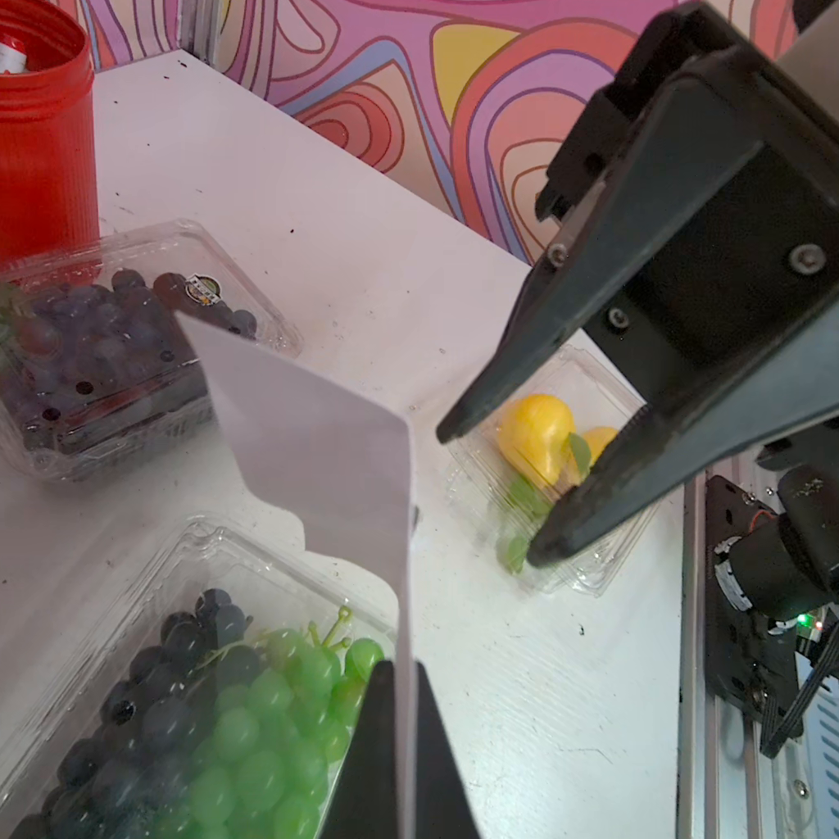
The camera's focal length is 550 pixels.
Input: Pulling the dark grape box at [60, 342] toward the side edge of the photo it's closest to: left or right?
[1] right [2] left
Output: 2
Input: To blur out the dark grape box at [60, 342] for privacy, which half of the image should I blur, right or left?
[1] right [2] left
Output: 2
